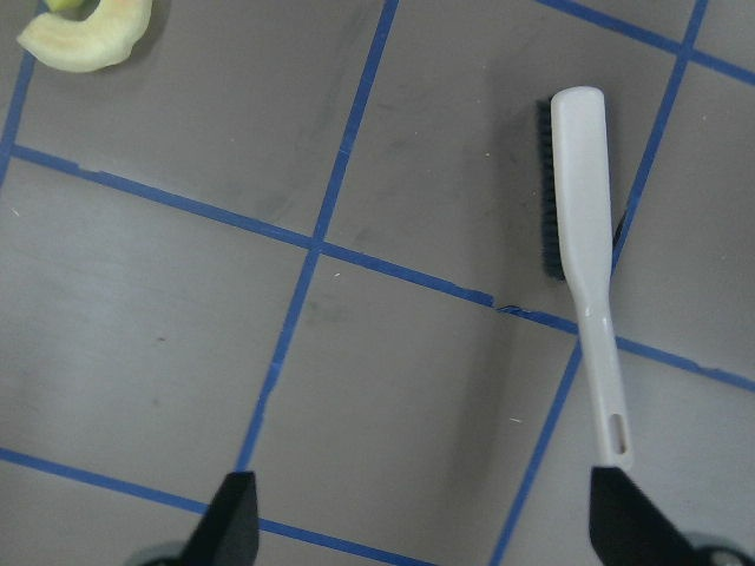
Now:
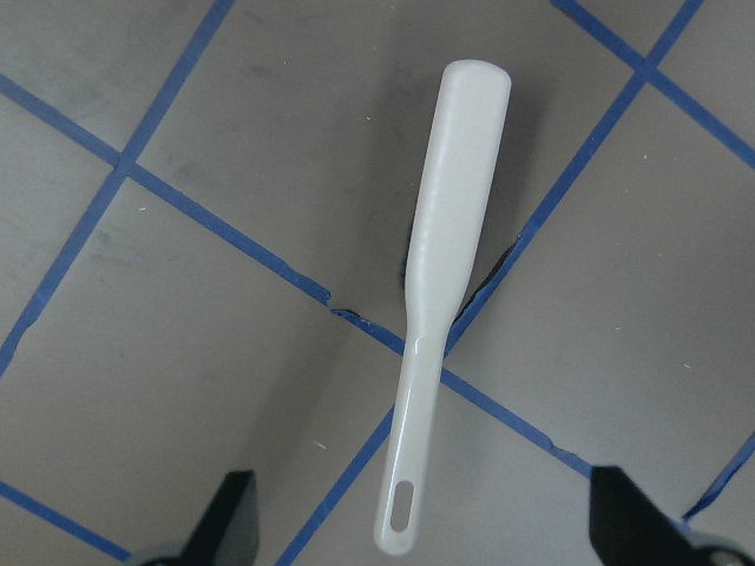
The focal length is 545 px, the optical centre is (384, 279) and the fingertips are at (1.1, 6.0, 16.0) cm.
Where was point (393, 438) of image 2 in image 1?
[591, 387]
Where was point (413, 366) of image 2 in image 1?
[590, 327]
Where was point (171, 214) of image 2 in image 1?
[359, 272]
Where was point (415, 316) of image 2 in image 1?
[579, 289]
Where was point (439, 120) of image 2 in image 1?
[557, 140]
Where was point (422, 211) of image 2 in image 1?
[564, 210]
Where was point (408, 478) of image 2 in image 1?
[615, 411]
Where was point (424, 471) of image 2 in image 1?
[625, 404]
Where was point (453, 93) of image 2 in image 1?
[562, 116]
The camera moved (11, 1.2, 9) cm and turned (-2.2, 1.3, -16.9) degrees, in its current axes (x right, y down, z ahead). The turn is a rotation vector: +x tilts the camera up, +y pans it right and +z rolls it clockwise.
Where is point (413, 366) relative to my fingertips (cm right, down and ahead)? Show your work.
Same point in image 1: (590, 327)
Lens distortion: small
Without the rotation = (590, 327) rotated by (2.2, -1.3, 16.9) degrees = (556, 361)
Shift in x = 556 - 413 = 143 px
Pixels from centre = 556 - 384 = 172 px
Depth = (focal length * move right - pixels from centre * move ahead) / shift = (545 * 11 - 172 * 9) / 143 = (5995 - 1548) / 143 = 4447 / 143 = 31.1 cm
Right of the camera = (x - centre x) * depth / focal length = (413 - 384) * 31.1 / 545 = 1.7 cm
Down from the camera = (y - centre y) * depth / focal length = (366 - 279) * 31.1 / 545 = 5.0 cm
Offset = (right, down, depth) - fingertips = (1.7, 5.0, 31.1) - (1.1, 6.0, 16.0) = (0.6, -1.0, 15.1) cm
Between the fingers? no
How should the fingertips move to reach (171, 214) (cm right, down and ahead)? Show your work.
Same point in image 1: (359, 272)
Lens distortion: small
Without the rotation = (359, 272) rotated by (2.2, -1.3, 16.9) degrees = (353, 243)
Shift in x = 353 - 171 = 182 px
Pixels from centre = 353 - 384 = -31 px
Depth = (focal length * move right - pixels from centre * move ahead) / shift = (545 * 11 - (-31) * 9) / 182 = (5995 - (-279)) / 182 = 6274 / 182 = 34.5 cm
Right of the camera = (x - centre x) * depth / focal length = (171 - 384) * 34.5 / 545 = -13.5 cm
Down from the camera = (y - centre y) * depth / focal length = (214 - 279) * 34.5 / 545 = -4.1 cm
Offset = (right, down, depth) - fingertips = (-13.5, -4.1, 34.5) - (1.1, 6.0, 16.0) = (-14.6, -10.1, 18.5) cm
Between the fingers? no
